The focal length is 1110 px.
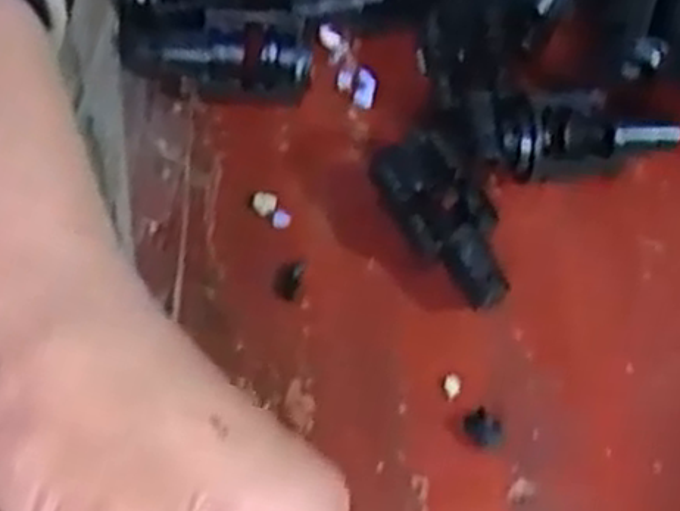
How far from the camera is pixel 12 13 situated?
24.1 centimetres

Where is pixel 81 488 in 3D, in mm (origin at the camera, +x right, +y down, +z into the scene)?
(-44, 40, 191)

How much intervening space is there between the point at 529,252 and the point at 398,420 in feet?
0.222

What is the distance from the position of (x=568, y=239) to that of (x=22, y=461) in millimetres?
198

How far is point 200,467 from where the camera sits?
201 mm

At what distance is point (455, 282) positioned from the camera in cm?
32.0

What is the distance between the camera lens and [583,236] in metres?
0.341

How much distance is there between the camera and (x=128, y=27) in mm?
337

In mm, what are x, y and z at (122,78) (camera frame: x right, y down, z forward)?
(-66, -53, 345)

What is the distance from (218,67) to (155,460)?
176 millimetres

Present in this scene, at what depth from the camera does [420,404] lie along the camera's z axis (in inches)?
12.22

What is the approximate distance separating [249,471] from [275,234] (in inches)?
5.19

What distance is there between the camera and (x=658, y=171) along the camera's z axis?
352mm

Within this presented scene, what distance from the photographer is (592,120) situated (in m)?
0.345

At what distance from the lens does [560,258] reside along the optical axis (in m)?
0.338

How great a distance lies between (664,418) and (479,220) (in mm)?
79

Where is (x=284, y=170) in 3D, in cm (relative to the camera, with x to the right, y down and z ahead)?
(-1.7, -2.6, 34.0)
